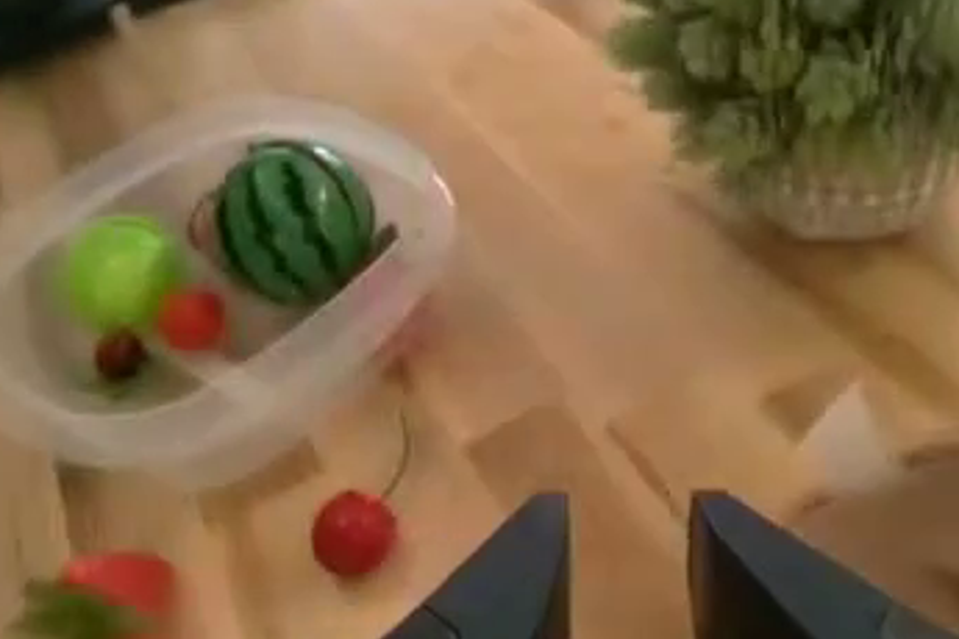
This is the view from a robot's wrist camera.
A straight line from the red cherry near (x=354, y=523) to the strawberry near (x=95, y=618) would be 8.0 cm long.
A grasp on the red cherry near (x=354, y=523) requires a jaw opening of about 2.6 cm.
Judging by eye, the red cherry near (x=354, y=523) is 28.0 cm from the camera.
The strawberry near (x=95, y=618) sits 26.5 cm from the camera.
